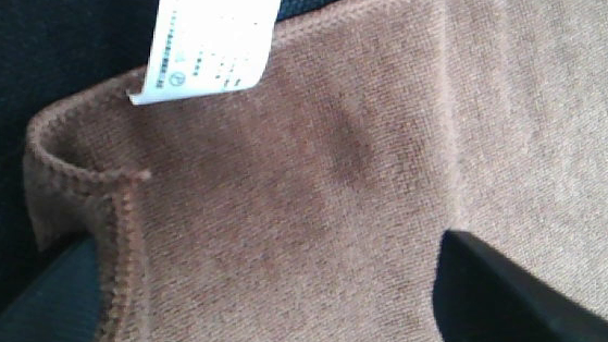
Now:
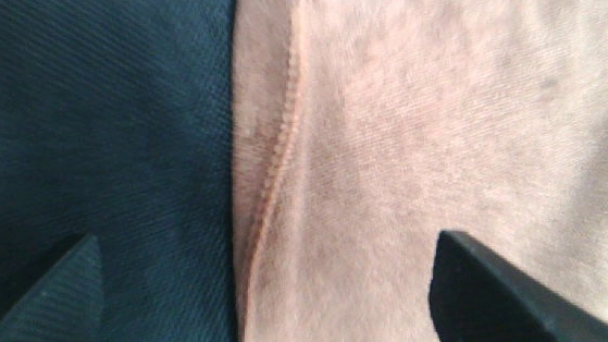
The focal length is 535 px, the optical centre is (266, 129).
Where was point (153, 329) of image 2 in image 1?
out of view
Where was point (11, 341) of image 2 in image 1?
on the gripper
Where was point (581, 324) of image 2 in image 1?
on the gripper
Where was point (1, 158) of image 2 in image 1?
out of view
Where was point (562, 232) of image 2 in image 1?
hidden
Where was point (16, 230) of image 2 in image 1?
out of view
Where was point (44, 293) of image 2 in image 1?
on the gripper
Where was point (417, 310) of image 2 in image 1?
out of view
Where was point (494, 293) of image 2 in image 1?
on the gripper
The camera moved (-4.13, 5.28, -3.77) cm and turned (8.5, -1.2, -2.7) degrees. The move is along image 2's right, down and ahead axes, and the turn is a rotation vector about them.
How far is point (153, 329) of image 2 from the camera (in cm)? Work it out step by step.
Match in image 1: out of view, so can't triangulate
Estimated depth: about 14.0 cm
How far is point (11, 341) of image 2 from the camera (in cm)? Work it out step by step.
Match in image 1: it moves with the camera, so can't triangulate
Estimated depth: about 8.1 cm
